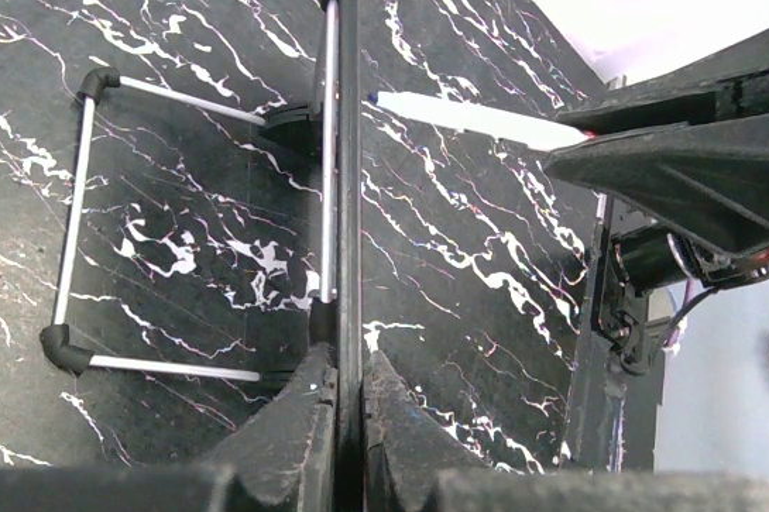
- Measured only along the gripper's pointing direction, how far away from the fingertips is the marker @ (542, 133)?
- Close to 4in.
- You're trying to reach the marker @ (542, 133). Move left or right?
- I'd say right.
